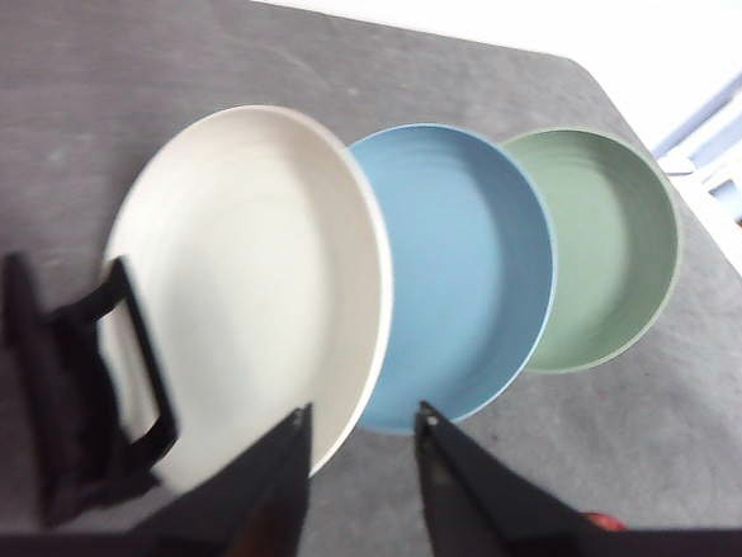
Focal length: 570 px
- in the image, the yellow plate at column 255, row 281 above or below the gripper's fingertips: above
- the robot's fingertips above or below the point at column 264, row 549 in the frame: above
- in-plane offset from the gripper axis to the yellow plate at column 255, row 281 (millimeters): left: 61; down: 27
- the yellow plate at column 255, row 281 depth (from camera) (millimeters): 315
